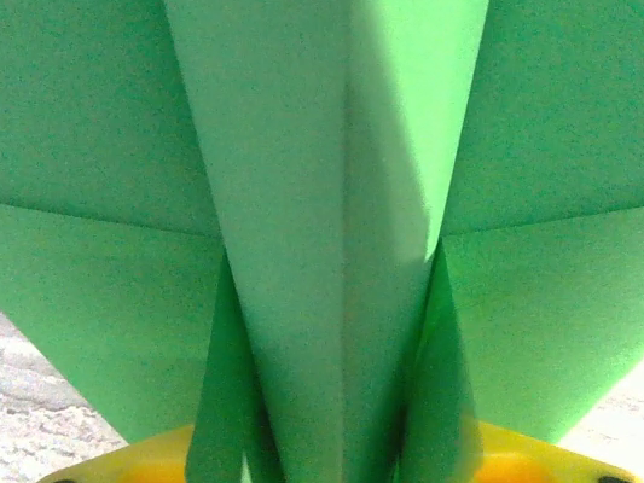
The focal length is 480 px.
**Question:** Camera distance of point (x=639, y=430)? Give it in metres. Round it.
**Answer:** 0.09 metres

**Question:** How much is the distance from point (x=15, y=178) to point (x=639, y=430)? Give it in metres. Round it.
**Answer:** 0.13 metres

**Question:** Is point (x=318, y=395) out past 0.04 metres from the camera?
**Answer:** Yes

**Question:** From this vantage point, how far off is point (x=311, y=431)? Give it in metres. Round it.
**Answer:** 0.07 metres

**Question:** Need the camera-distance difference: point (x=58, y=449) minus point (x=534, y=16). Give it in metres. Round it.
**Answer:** 0.03 metres

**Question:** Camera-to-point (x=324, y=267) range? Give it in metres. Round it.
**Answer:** 0.06 metres

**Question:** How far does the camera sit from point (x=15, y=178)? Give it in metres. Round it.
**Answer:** 0.08 metres

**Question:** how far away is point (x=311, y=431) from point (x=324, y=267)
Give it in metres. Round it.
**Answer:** 0.03 metres

